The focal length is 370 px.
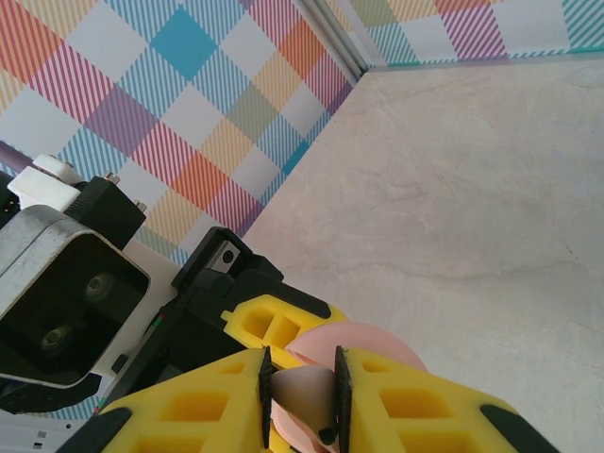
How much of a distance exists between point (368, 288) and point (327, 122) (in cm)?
49.3

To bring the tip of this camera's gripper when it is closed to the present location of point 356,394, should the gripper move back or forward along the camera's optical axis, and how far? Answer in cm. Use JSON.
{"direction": "back", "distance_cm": 2.7}

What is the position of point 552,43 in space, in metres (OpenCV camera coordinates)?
(0.355, -0.256, 0.512)

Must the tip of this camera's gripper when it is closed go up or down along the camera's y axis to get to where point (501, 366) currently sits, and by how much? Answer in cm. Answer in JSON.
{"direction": "down", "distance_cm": 9.6}

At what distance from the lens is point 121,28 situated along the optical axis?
0.59 meters

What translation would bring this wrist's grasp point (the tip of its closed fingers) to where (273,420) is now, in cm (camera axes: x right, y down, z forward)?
(-0.9, 2.4, 1.9)

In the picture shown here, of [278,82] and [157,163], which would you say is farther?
[278,82]

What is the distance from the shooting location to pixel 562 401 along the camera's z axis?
306 mm

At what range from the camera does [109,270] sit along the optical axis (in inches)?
4.70

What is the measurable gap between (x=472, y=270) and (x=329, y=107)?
0.56 metres

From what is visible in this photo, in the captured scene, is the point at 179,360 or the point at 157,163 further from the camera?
the point at 157,163

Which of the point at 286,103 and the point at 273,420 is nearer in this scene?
the point at 273,420

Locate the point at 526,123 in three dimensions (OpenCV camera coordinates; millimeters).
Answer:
(294, -134, 472)

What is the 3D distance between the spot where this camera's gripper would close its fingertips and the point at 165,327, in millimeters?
72

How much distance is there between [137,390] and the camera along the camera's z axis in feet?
0.45

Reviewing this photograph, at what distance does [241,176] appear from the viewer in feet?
2.56

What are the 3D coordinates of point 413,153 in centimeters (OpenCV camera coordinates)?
(18.0, -11.5, 57.2)

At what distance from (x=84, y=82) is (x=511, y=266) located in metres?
0.66

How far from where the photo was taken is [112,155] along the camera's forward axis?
2.085ft

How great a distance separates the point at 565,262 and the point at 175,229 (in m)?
0.63

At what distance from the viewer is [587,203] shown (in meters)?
0.38

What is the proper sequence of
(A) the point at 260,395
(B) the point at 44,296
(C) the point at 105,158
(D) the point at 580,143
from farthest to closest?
(C) the point at 105,158
(D) the point at 580,143
(B) the point at 44,296
(A) the point at 260,395

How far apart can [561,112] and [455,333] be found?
302mm

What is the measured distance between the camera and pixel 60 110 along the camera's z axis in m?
0.58

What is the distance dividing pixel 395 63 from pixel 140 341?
769mm

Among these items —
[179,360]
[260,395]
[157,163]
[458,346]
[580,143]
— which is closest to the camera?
[260,395]

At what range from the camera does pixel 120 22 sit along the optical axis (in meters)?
0.59
